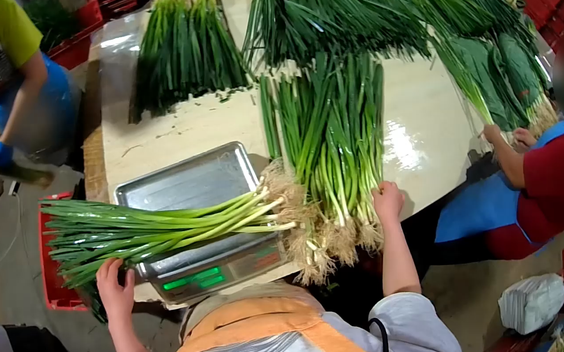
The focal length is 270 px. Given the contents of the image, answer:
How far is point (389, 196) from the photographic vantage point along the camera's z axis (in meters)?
0.636

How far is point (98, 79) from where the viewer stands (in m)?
0.819

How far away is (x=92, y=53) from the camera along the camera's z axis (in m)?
0.876

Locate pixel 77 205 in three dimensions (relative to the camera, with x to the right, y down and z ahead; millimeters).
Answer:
(-487, 87, 520)

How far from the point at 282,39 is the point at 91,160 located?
784mm

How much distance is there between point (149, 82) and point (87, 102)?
287mm

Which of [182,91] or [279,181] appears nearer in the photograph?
[279,181]

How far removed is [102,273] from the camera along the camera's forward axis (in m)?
0.437

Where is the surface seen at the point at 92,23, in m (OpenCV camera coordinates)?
(-1.488, -1.192, 1.527)

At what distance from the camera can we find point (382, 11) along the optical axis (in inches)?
38.11

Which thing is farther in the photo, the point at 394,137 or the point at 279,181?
the point at 394,137

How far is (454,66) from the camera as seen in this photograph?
1.014 meters

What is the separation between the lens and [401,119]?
2.910ft

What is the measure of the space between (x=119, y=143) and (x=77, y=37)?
1720mm

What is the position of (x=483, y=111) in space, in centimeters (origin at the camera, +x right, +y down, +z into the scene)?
(91.3, -25.0, 95.2)

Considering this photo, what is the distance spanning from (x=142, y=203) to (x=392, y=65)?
100.3cm

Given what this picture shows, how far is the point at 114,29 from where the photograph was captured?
93.4 cm

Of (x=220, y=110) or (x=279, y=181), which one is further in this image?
(x=220, y=110)

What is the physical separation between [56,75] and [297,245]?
955 mm

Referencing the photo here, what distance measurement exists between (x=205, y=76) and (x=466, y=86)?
1118mm

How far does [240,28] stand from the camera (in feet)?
3.109
